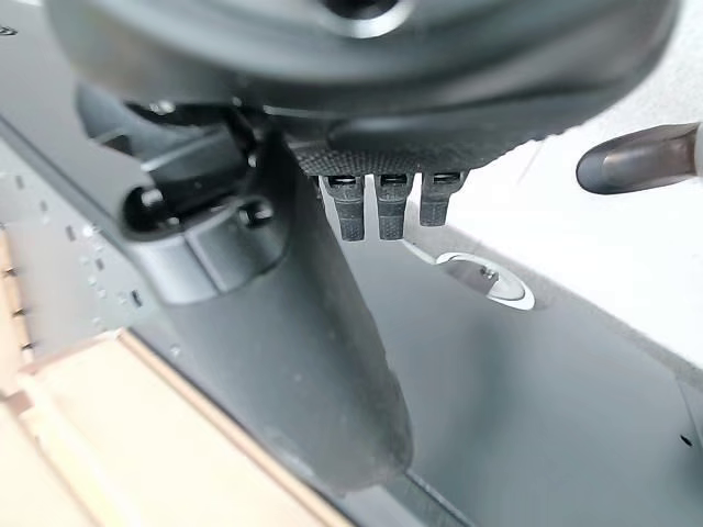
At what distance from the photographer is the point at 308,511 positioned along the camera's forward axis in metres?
0.202

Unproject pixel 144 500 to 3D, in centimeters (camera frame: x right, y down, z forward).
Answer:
(-12.3, 13.5, 19.6)

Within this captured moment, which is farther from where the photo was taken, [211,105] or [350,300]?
[350,300]

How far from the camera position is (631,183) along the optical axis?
404mm

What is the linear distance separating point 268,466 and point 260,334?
204 mm

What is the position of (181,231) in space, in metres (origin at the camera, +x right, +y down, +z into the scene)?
(-0.025, -0.006, 0.049)

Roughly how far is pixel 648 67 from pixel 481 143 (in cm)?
2.6

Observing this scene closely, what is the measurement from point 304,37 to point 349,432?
7.5cm

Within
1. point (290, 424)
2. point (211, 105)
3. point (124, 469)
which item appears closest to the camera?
point (211, 105)

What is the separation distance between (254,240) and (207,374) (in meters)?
0.032

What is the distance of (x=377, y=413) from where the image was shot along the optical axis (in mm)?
79

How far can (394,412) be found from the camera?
8.5cm

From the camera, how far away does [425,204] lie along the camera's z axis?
15.7 centimetres

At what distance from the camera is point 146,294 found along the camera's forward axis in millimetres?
252

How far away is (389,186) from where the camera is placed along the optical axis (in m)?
0.139

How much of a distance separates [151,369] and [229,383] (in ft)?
0.808

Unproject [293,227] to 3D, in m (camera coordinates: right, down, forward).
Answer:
(-0.010, -0.008, 0.058)

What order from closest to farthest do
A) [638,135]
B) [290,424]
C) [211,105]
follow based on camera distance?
[211,105]
[290,424]
[638,135]

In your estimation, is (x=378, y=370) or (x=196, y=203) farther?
(x=378, y=370)

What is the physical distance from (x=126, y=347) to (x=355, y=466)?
0.270 m

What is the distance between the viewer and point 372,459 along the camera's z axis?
3.26 inches

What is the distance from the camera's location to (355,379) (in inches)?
2.84
